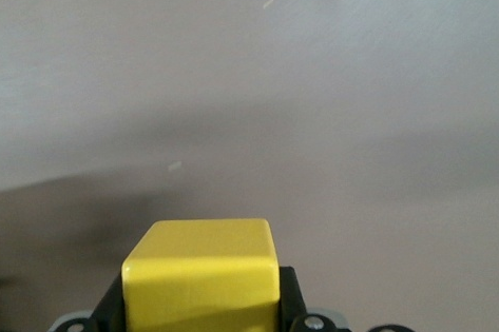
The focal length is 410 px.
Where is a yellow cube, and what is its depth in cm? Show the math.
Location: (202, 284)
Endpoints: (126, 304), (276, 304)
Size in pixels = 276 - 126 = 150 px
Physical size ≈ 4.7 cm
Distance = focal length · physical size / size in pixels = 410 · 4.7 / 150 = 12.8 cm
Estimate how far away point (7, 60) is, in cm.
34.0
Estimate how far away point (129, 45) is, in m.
0.329
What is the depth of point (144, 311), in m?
0.127
